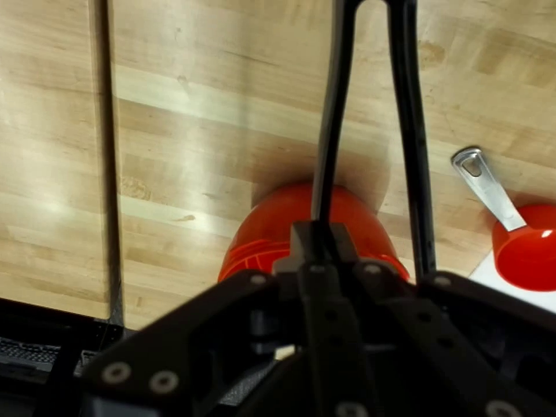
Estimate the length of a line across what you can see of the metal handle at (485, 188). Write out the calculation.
Physical span ≈ 7.0 cm
Opposite edges: (461, 149), (511, 230)
Apparent span = √((511 − 461)² + (230 − 149)²) = 95 px
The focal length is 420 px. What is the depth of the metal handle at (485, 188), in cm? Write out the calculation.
Depth = focal length × physical span / apparent span = 420 × 7.0 / 95 = 30.9 cm
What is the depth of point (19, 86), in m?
0.302
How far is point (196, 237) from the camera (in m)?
0.413
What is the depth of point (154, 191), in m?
0.370
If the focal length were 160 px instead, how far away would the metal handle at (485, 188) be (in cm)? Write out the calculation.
Depth = focal length × physical span / apparent span = 160 × 7.0 / 95 = 11.8 cm
